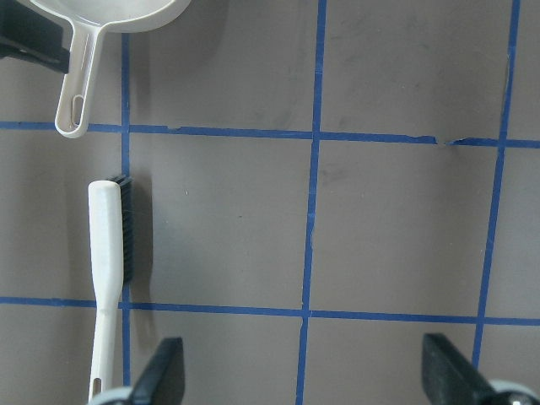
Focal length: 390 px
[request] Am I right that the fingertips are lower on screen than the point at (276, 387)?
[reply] no
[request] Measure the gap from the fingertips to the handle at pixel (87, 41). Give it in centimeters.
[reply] 40.5
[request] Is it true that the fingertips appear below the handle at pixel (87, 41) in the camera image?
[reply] yes
